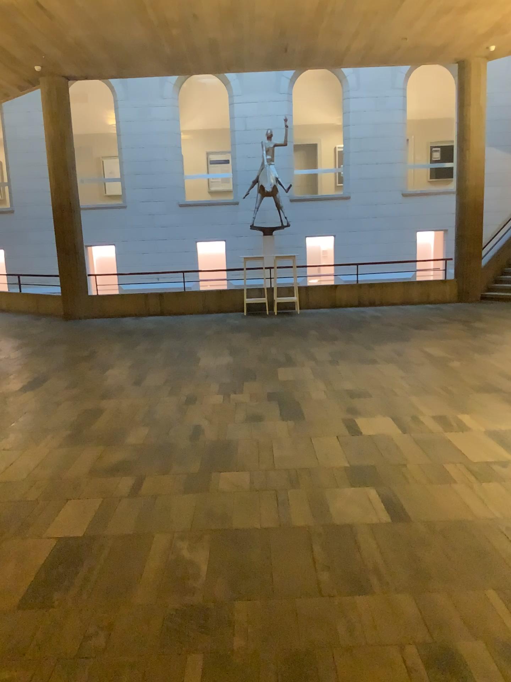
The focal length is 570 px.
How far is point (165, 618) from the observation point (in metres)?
2.34

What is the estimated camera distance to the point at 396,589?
2471 millimetres

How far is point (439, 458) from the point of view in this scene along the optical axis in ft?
12.6

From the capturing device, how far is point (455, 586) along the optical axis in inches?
97.4

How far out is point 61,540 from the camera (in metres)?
2.96

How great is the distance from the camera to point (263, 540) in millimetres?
2900

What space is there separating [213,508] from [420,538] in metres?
1.15

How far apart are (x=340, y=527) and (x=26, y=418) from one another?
10.3 feet

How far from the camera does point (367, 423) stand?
4582mm

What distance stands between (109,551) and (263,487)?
1049 mm

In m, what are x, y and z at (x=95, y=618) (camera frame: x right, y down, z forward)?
(-0.66, 1.18, 2.36)

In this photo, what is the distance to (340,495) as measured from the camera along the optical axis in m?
3.37

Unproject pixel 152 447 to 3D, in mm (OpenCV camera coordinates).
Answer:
(-771, 856, 4246)

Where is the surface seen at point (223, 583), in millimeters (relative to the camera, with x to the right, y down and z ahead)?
(-139, 1130, 2557)

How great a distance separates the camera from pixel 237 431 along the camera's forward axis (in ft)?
15.0

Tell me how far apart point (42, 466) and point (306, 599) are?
2287 millimetres
